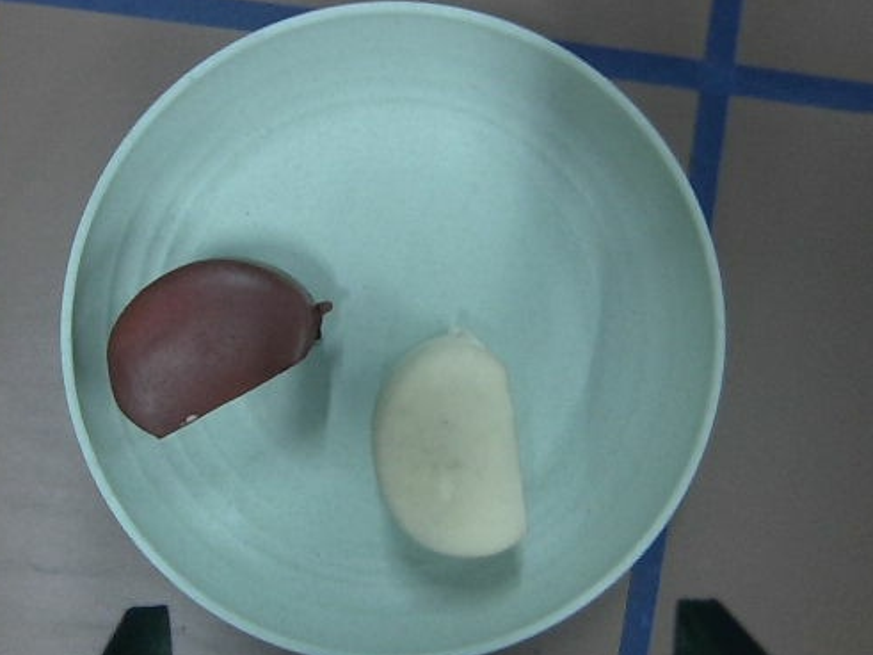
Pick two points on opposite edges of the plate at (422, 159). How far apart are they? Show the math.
Real span ≈ 19.8 cm
Edge pixels: (61, 333), (722, 333)
Span in pixels = 722 - 61 = 661 px
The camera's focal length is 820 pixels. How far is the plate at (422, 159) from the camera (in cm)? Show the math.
Depth = focal length × real span / span in pixels = 820 × 19.8 / 661 = 24.6 cm
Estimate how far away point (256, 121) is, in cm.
26.0
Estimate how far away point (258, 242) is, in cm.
26.7
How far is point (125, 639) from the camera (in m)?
0.131
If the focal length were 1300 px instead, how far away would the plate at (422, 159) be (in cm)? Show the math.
Depth = focal length × real span / span in pixels = 1300 × 19.8 / 661 = 38.9 cm
